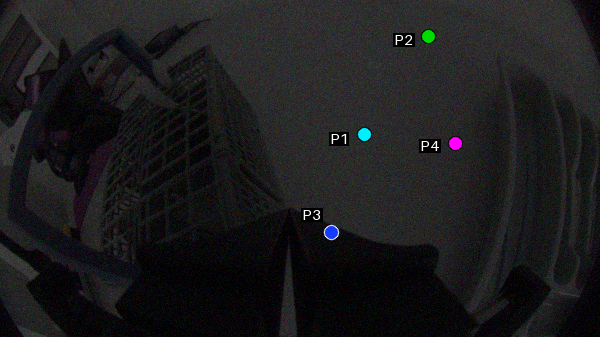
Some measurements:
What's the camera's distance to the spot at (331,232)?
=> 6.6cm
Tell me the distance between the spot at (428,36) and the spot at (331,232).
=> 36.4cm
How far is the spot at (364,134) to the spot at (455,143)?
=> 10.4cm
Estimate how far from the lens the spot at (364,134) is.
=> 21.9cm
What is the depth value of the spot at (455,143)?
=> 17.5cm
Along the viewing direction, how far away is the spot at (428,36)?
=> 25.6cm
